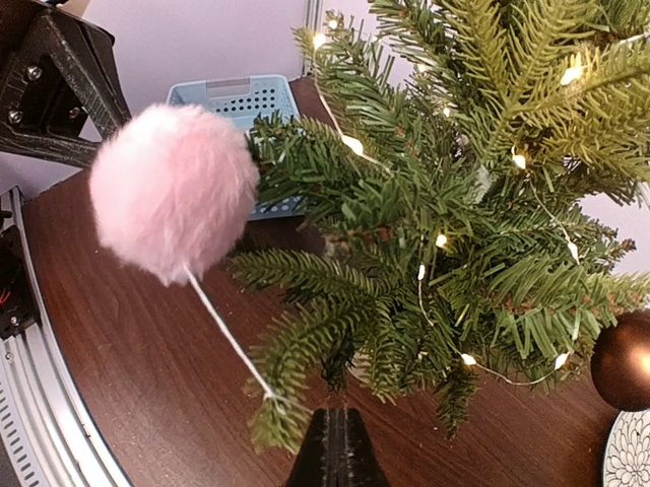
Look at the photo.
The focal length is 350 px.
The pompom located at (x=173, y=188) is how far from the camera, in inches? 3.7 in or so.
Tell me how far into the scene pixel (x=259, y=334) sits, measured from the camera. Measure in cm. Approximately 36.3 cm.
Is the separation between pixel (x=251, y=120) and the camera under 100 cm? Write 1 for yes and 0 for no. 1
